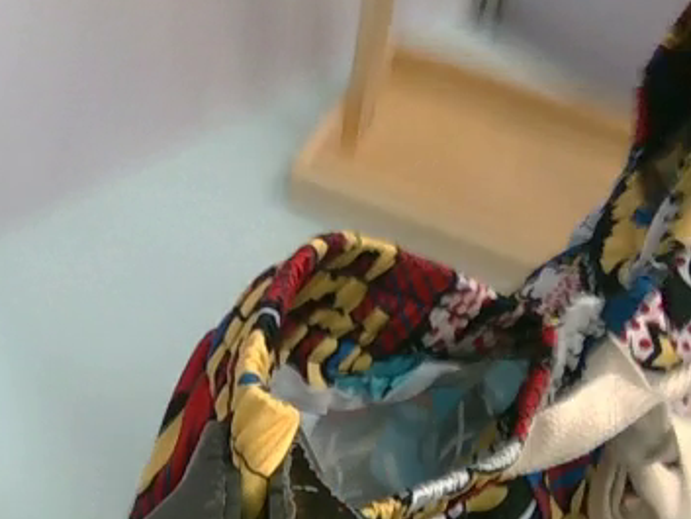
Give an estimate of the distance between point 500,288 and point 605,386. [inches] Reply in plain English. They're about 20.2 inches apart.
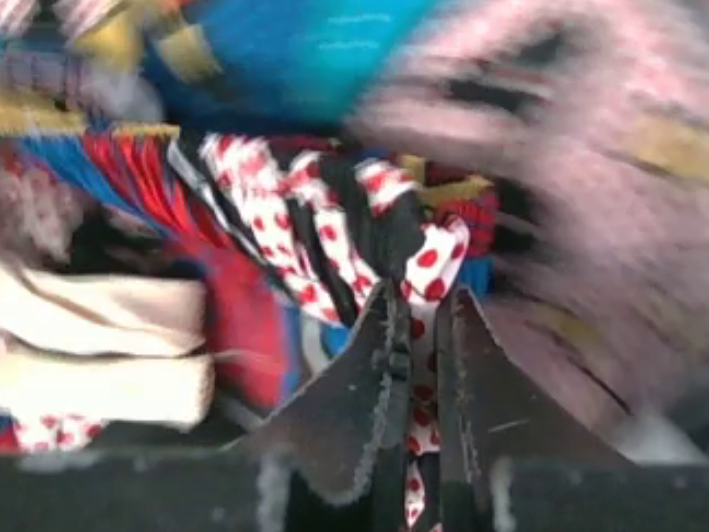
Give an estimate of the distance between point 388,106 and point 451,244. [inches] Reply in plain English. They're about 1.8 inches apart.
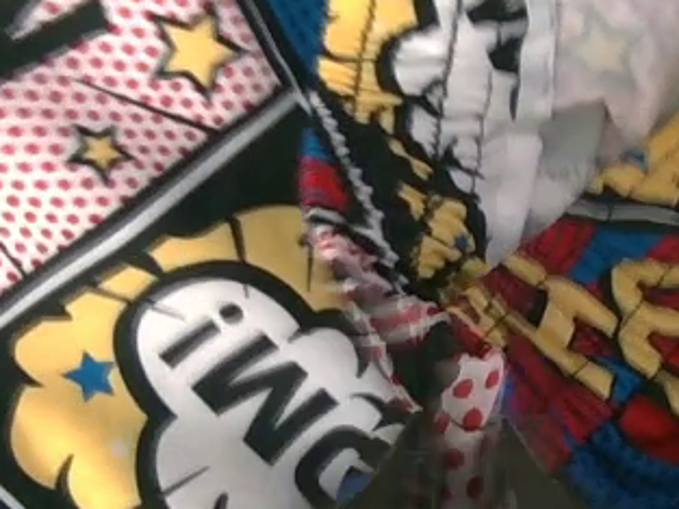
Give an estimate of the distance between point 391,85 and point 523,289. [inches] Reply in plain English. They're about 2.3 inches apart.
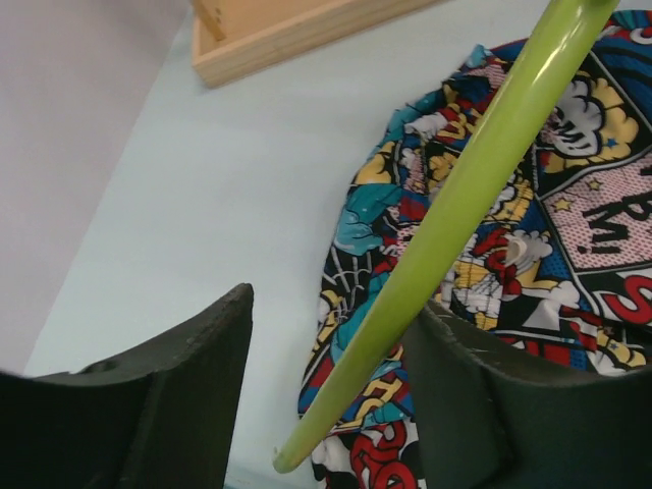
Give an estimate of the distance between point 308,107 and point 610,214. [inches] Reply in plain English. They're about 14.9 inches apart.
